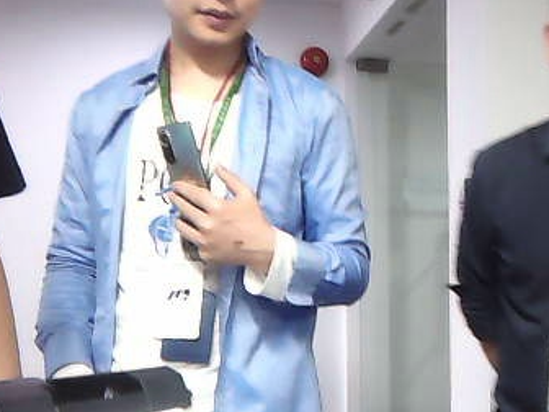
**Question:** I need to know which is nearer the camera, point (x=415, y=371) or point (x=97, y=311).
1: point (x=415, y=371)
2: point (x=97, y=311)
**Answer:** 2

**Question:** is point (x=129, y=129) more distant from the lens than point (x=100, y=46)
1: Yes
2: No
**Answer:** 2

**Question:** Next, the distance between point (x=97, y=311) and point (x=100, y=46).
1: 2.2 m
2: 14.1 m
3: 4.1 m
4: 7.6 m
**Answer:** 1

**Question:** Which of point (x=535, y=43) or point (x=296, y=90) is the shorter distance from the camera?
1: point (x=296, y=90)
2: point (x=535, y=43)
**Answer:** 1

**Question:** What distance is point (x=396, y=200) from the camera at?
1: 3.1 m
2: 1.5 m
3: 6.4 m
**Answer:** 1

**Question:** Point (x=296, y=90) is how far from point (x=415, y=371)?
1: 2.2 m
2: 1.3 m
3: 3.7 m
**Answer:** 1

**Question:** I want to know how far point (x=535, y=43) is from point (x=129, y=129).
1: 1.2 m
2: 2.2 m
3: 4.0 m
**Answer:** 1

